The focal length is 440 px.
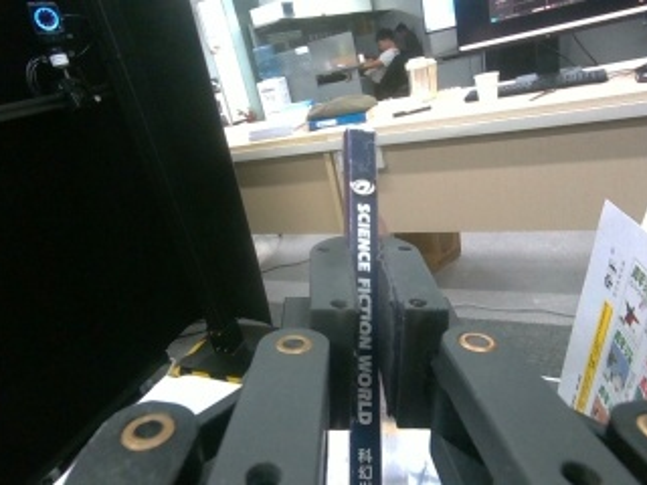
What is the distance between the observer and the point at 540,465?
4.8 centimetres

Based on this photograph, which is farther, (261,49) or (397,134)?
(261,49)

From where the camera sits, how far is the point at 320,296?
0.081 m

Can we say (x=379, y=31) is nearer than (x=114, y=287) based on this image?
No

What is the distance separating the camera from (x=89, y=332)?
138.0 centimetres

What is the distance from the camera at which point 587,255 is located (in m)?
1.846

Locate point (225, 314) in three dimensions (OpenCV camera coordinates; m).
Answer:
(-0.370, 0.271, 1.655)

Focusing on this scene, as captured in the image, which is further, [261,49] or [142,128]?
[261,49]

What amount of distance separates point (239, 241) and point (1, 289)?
677 mm

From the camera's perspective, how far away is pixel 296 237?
8.762 feet

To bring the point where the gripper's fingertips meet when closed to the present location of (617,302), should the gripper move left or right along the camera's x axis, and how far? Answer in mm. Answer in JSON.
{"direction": "right", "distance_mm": 137}

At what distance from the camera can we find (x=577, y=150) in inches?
49.53

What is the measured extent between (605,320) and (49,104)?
138.4 centimetres

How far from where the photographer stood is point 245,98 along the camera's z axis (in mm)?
4888

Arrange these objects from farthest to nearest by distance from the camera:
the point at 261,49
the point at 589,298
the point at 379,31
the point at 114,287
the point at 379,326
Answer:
the point at 261,49
the point at 379,31
the point at 114,287
the point at 589,298
the point at 379,326

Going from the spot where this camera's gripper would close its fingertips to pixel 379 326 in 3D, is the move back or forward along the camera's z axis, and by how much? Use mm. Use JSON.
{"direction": "back", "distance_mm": 20}

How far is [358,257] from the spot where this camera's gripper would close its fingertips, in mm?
18

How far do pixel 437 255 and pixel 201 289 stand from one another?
3.317 ft

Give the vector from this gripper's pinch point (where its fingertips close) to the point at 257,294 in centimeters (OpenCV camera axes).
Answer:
(-24.4, 17.8, 146.6)

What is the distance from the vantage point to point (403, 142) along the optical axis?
1461mm

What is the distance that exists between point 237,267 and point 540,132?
1054mm

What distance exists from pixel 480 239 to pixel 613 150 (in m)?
0.977

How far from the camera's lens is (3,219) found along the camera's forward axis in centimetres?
114.4

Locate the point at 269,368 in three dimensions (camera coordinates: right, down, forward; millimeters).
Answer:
(-8, 18, 64)

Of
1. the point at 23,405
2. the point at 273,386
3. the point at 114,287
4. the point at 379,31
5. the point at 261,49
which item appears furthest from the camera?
the point at 261,49

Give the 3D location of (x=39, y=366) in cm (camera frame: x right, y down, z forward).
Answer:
(-81.7, 35.8, 124.9)

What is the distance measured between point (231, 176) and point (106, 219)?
1.393ft
